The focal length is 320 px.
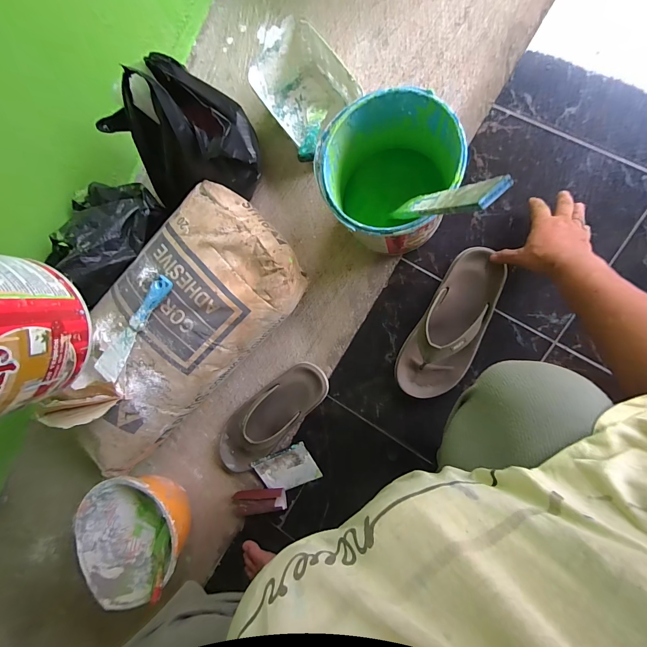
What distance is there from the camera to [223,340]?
543 mm

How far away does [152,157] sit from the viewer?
0.53m

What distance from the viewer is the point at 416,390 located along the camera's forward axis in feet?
1.89

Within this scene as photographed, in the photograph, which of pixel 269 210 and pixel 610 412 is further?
pixel 269 210

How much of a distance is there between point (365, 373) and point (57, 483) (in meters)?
0.89

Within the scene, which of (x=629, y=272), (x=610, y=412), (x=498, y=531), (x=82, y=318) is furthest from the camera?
(x=629, y=272)

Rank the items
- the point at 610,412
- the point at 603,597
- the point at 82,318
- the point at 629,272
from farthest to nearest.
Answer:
the point at 629,272, the point at 82,318, the point at 610,412, the point at 603,597

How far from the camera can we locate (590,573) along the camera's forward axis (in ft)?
0.58

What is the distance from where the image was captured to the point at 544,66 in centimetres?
54.1

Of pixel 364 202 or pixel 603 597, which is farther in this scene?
pixel 364 202

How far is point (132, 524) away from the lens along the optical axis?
2.425 ft

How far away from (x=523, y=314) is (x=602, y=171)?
261 mm

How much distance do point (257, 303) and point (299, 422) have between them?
0.919 ft

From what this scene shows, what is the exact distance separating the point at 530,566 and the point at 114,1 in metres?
0.94

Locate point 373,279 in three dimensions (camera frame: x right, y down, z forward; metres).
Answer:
(0.095, -0.084, 0.613)

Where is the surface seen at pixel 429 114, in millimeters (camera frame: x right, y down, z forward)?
(143, -280, 427)

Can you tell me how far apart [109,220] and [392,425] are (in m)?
0.64

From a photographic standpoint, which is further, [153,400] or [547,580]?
[153,400]

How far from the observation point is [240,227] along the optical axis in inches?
20.86

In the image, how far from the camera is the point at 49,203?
23.08 inches

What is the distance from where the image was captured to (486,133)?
56.5 centimetres

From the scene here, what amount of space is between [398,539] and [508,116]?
664mm

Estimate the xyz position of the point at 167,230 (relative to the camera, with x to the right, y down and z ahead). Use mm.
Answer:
(-261, -155, 533)
